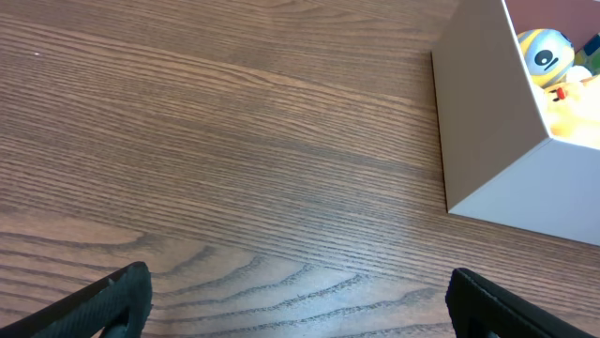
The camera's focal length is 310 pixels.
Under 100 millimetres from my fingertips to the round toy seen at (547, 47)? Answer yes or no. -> no
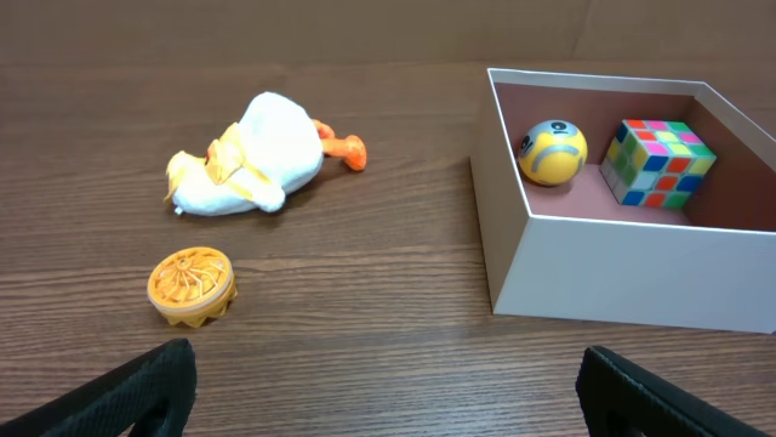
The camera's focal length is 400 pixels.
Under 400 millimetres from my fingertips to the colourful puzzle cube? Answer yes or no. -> yes
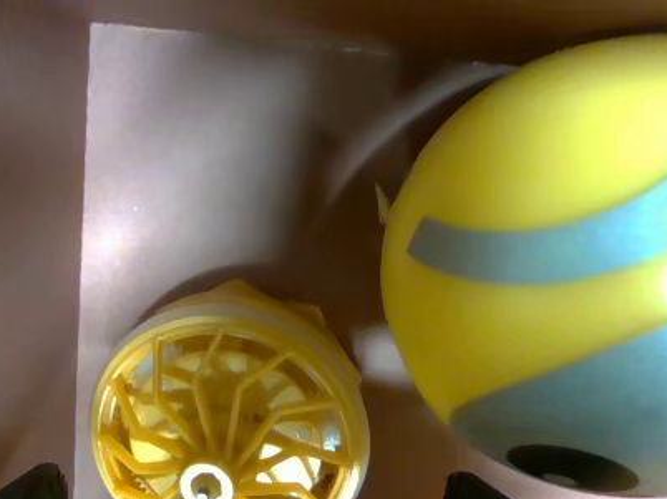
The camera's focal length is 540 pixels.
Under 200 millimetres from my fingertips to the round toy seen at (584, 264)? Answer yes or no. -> yes
